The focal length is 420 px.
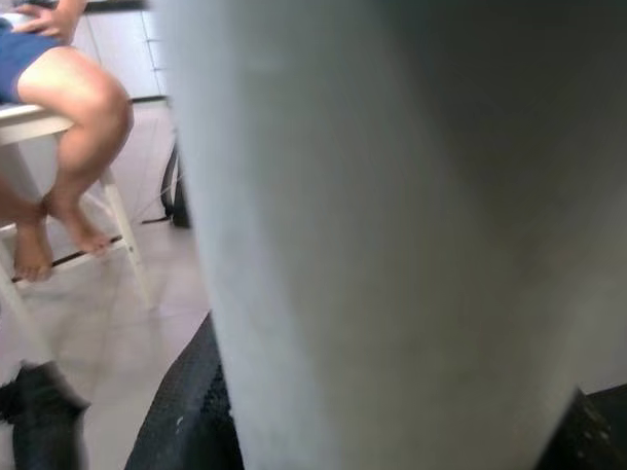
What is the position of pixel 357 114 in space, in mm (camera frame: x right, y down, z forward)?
(6, -18, 61)

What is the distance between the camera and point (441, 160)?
6.1 centimetres

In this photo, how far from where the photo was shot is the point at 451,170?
0.062 metres

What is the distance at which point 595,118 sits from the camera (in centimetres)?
6.0

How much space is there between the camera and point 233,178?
61mm

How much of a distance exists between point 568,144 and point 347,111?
0.033 m

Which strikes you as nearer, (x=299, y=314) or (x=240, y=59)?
(x=240, y=59)

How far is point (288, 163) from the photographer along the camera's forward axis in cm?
6.1

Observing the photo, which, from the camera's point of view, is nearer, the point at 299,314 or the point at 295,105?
the point at 295,105

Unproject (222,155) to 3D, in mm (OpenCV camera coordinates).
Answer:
(-13, -12, 61)

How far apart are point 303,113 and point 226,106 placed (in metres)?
0.011

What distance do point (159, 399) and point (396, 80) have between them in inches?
2.33

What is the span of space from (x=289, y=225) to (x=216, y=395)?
2.8cm

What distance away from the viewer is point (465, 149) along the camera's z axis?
60 millimetres

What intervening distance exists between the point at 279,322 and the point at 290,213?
0.017m

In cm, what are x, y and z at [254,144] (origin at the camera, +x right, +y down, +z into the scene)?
(-0.8, -1.3, 5.9)

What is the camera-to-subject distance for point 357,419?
0.063m

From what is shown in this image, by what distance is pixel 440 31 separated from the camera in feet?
0.187

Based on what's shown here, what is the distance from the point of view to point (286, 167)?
0.200 feet
